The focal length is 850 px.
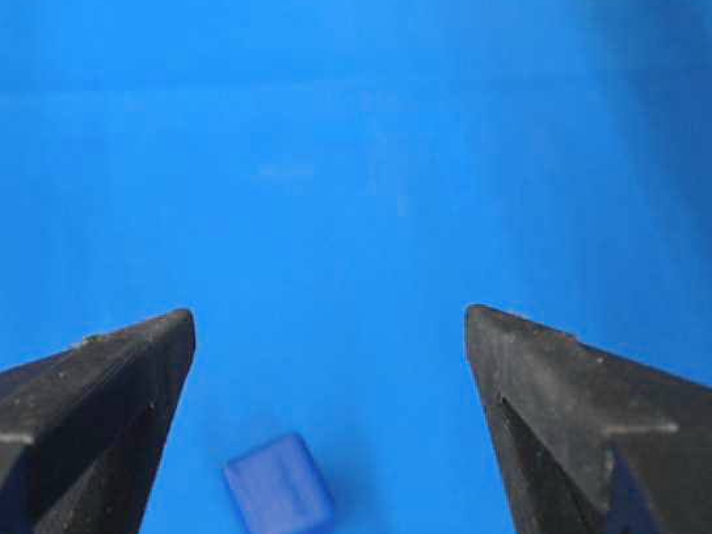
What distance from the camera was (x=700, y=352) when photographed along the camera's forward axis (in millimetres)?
460

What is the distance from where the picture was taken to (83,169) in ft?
1.61

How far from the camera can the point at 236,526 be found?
1.304 ft

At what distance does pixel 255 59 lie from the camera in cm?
53.8

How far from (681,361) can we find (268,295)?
0.22 meters

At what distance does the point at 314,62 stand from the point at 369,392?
0.22 metres

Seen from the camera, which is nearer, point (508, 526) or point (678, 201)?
point (508, 526)

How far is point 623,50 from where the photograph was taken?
0.56m

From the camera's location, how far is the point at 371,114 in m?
0.52

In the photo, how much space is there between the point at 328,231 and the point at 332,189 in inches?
1.13

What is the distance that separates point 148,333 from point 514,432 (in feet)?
0.20

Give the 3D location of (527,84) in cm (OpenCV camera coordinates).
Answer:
(10.7, -11.4, 53.9)

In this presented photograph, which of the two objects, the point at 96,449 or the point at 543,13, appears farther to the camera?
the point at 543,13

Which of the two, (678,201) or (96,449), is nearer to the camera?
(96,449)

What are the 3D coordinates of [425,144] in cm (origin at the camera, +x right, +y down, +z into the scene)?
(4.2, -7.3, 51.4)

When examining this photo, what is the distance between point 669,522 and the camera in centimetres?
7.9

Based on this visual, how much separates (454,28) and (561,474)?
0.47 meters

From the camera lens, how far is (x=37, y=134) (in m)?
0.50

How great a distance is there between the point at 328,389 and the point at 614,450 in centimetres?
35.1

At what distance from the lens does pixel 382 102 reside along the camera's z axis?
52.7 cm

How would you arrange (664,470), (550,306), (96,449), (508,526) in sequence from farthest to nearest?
1. (550,306)
2. (508,526)
3. (96,449)
4. (664,470)

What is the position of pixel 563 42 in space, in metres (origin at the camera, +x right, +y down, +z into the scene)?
(0.133, -0.144, 0.556)

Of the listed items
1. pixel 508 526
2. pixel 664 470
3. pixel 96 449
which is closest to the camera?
pixel 664 470
